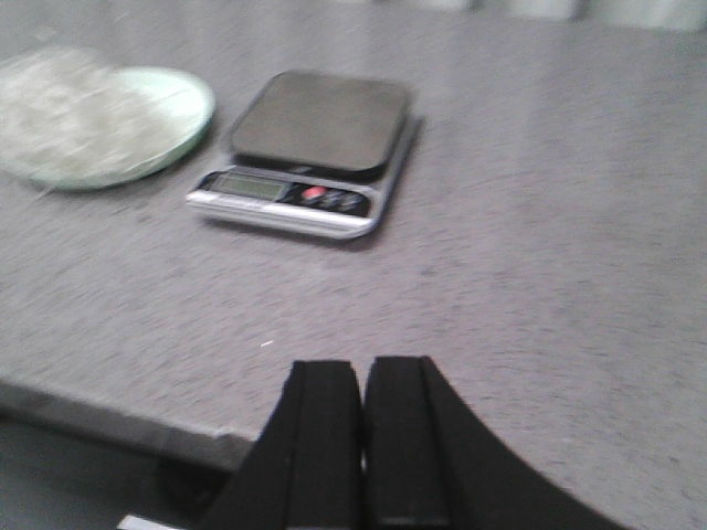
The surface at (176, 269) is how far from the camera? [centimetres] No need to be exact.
39 cm

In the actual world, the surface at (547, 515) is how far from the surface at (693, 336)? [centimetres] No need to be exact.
33 cm

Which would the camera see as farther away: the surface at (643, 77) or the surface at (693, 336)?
the surface at (643, 77)

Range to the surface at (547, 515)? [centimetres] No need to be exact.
7 cm

